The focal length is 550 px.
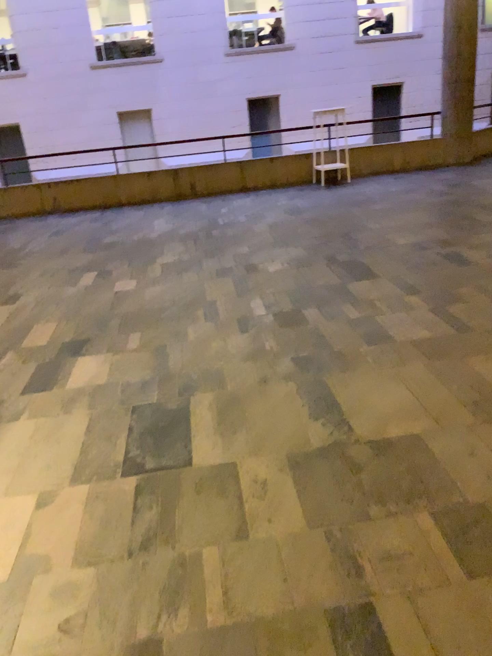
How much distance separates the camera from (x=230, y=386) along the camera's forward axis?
288 cm

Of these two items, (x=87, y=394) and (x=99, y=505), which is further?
(x=87, y=394)

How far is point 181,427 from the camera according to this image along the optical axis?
2.55 m

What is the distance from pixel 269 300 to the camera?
4129 millimetres

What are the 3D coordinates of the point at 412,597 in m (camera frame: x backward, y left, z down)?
(-1.58, -0.49, 0.80)

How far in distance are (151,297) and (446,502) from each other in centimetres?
311

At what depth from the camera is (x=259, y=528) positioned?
1.89m

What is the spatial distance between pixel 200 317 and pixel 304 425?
166 cm

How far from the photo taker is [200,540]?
1.86 m

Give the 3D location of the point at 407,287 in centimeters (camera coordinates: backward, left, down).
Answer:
(-405, -121, -25)

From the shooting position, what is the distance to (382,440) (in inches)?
90.7

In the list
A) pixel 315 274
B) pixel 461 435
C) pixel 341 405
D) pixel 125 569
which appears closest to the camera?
pixel 125 569

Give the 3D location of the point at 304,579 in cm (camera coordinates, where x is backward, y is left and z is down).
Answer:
(-167, -18, 79)

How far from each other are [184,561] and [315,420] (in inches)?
37.4

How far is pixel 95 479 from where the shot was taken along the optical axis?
2238mm

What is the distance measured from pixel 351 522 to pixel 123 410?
136cm

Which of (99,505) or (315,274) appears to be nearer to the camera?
(99,505)

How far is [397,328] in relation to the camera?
132 inches

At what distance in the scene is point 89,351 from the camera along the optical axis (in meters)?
3.58

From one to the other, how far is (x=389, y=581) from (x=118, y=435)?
4.56ft

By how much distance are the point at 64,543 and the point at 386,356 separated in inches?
74.4

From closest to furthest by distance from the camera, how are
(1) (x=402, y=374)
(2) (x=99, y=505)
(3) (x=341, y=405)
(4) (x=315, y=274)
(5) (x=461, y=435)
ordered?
(2) (x=99, y=505)
(5) (x=461, y=435)
(3) (x=341, y=405)
(1) (x=402, y=374)
(4) (x=315, y=274)

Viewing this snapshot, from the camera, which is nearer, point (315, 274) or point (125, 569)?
point (125, 569)
